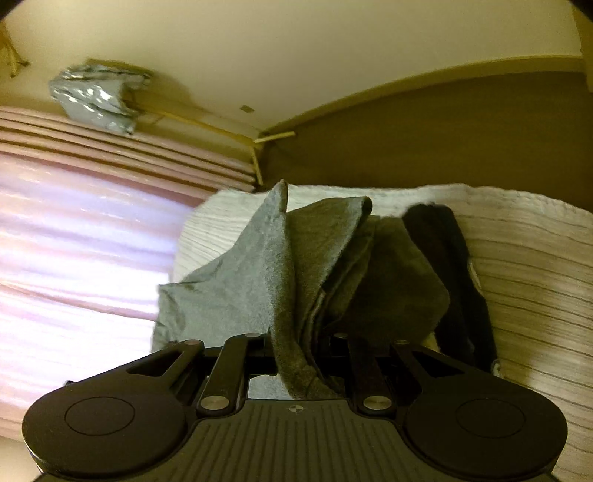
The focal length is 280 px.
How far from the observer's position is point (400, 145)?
1.001 metres

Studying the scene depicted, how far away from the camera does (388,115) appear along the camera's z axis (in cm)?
105.7

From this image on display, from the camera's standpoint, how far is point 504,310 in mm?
239

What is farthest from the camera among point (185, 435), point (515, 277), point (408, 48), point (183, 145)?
point (183, 145)

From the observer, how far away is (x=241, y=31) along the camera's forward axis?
82.4cm

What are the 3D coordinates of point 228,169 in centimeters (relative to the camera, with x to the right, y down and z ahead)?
(-44.8, -54.3, 164.4)

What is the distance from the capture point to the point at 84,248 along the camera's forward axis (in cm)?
127.6

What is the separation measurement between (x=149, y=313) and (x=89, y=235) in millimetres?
629

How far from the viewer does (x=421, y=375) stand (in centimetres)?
6.6

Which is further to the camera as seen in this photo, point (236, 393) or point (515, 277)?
point (515, 277)

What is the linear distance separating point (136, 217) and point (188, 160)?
0.465 metres

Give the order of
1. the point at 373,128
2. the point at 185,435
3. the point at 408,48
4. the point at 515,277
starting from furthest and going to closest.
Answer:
the point at 373,128
the point at 408,48
the point at 515,277
the point at 185,435

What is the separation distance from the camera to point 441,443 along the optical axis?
40mm

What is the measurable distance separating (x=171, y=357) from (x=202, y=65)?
1.475 meters

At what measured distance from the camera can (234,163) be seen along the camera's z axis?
1667mm

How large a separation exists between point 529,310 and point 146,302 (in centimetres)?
183.4

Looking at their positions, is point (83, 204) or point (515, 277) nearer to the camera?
point (515, 277)

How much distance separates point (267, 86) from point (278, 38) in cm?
39.1

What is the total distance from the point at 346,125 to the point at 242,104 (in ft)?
2.152

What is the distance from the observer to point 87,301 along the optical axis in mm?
1348

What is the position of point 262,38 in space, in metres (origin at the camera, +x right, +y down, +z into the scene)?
(-0.154, -0.890, 0.866)

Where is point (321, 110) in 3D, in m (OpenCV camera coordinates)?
(0.121, -0.806, 1.382)

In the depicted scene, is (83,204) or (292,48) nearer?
(292,48)
